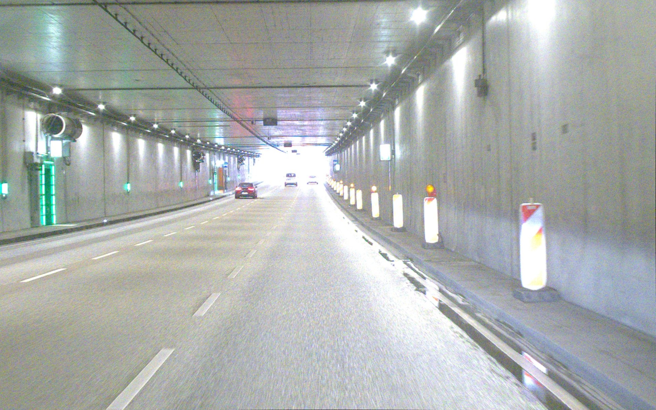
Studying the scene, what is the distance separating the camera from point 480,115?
22385mm

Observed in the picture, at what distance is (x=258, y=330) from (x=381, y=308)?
3089 mm

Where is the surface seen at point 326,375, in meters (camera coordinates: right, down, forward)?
(0.01, 1.44, 9.71)

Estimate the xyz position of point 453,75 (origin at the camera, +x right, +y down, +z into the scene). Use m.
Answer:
(2.93, -2.87, 26.95)

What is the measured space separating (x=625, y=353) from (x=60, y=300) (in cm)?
815

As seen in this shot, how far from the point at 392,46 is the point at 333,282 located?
11623mm

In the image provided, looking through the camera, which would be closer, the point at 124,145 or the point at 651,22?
the point at 651,22

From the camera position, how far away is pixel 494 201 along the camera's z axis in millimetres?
20648

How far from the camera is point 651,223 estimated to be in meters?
10.8

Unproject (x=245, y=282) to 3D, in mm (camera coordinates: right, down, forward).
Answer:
(-1322, 1332, 19346)

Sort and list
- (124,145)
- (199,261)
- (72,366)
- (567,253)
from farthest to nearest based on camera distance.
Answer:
(124,145) → (199,261) → (567,253) → (72,366)

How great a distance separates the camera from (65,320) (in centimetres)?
1319

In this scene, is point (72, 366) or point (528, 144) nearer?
point (72, 366)

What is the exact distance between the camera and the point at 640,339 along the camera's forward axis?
36.5 ft

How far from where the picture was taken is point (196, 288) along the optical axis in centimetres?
1799

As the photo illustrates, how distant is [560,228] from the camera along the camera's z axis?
48.5 ft

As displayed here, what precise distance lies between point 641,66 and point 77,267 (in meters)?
13.3

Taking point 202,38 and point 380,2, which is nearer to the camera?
point 380,2

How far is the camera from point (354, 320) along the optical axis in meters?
13.8

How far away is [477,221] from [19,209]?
18.9 metres

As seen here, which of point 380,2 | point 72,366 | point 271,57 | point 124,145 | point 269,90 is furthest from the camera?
point 124,145

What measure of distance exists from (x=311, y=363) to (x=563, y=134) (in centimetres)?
584

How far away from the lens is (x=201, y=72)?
36.7 metres
